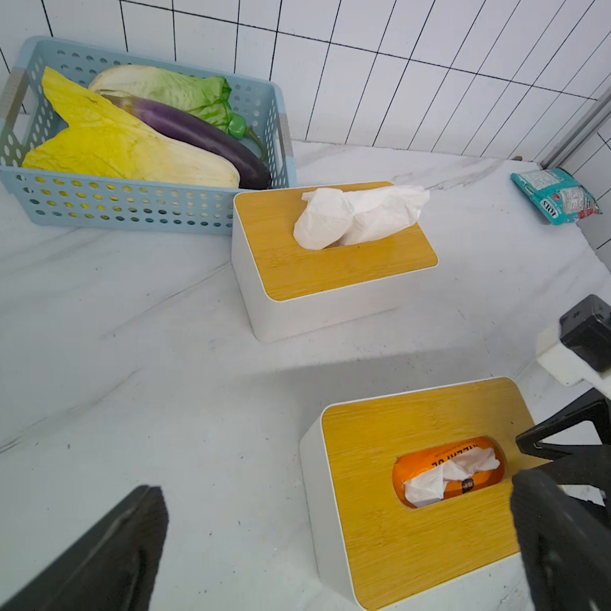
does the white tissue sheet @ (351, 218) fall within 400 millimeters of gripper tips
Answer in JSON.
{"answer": true}
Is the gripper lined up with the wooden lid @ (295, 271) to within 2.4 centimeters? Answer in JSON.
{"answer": false}
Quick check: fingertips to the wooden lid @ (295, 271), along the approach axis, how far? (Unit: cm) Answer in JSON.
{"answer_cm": 25.6}
